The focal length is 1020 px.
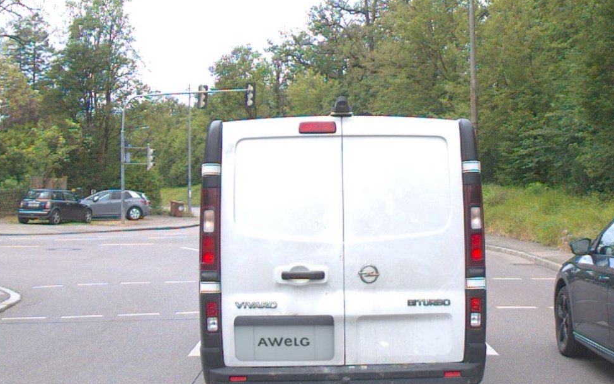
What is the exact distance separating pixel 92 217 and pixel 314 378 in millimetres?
40199

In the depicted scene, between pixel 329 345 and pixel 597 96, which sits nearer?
pixel 329 345

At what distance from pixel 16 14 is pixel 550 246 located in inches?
1929

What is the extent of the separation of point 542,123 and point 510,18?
4229 mm

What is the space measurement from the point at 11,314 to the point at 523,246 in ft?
46.8

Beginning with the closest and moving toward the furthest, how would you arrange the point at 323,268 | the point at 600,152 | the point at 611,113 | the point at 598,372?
the point at 323,268
the point at 598,372
the point at 611,113
the point at 600,152

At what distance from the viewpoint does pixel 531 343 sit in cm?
1005

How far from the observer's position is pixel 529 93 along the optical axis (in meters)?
38.8

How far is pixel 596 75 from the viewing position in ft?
97.5

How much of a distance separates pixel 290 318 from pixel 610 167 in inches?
1162

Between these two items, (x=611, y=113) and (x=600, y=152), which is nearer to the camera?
(x=611, y=113)

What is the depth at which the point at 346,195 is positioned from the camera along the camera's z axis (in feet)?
19.9

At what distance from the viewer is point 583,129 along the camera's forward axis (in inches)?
1452

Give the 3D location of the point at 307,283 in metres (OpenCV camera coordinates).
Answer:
(0.00, 0.52, 6.06)

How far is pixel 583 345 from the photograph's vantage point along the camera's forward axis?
912 centimetres

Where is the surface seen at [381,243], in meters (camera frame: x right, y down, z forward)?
(0.45, 0.29, 6.07)

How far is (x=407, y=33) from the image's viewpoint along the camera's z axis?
2485 inches

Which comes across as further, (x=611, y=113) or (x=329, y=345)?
(x=611, y=113)

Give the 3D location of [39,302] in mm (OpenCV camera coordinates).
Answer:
(-3742, 1479, 14464)

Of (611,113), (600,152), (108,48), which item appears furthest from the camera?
(108,48)

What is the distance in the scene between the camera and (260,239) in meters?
6.09

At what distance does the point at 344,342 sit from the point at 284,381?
0.41 m

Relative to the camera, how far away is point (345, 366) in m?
6.02
